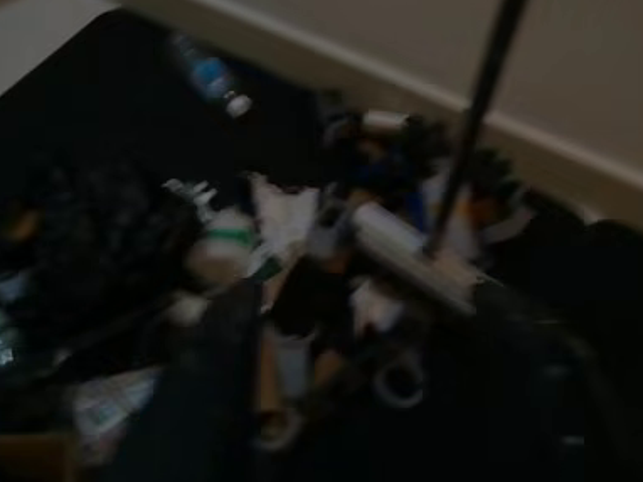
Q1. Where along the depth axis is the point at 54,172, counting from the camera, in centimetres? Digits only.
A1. 68.2

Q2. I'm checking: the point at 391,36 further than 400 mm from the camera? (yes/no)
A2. Yes.

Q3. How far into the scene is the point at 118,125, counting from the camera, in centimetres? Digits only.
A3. 83.1

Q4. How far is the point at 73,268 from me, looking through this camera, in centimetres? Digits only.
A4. 63.4

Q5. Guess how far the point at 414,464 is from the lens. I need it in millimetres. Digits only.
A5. 645

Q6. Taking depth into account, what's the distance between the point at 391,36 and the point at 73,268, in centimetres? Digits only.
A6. 47.8

